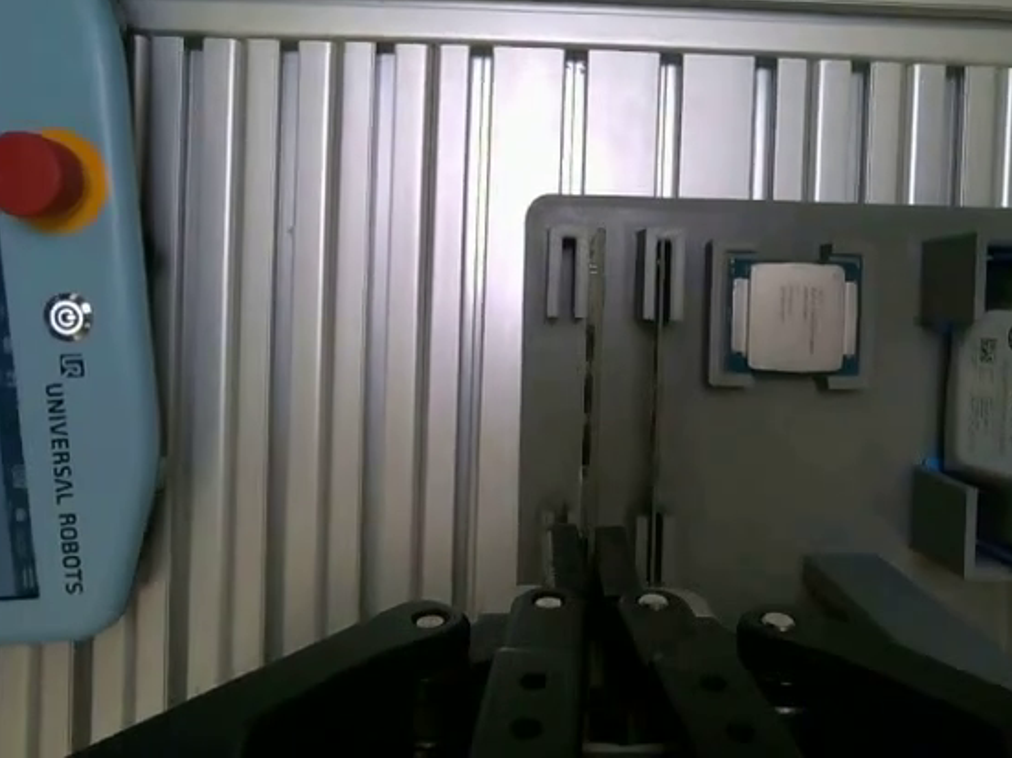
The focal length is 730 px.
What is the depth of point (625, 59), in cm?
30.1
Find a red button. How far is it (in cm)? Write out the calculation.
Location: (30, 175)
Edge pixels: (31, 133), (31, 217)
Size in the image = 217 - 133 = 84 px
Actual size ≈ 2.8 cm
Depth = focal length × actual size / size in the image = 730 × 2.8 / 84 = 24.3 cm
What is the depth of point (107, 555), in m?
0.267
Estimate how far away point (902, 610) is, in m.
0.233
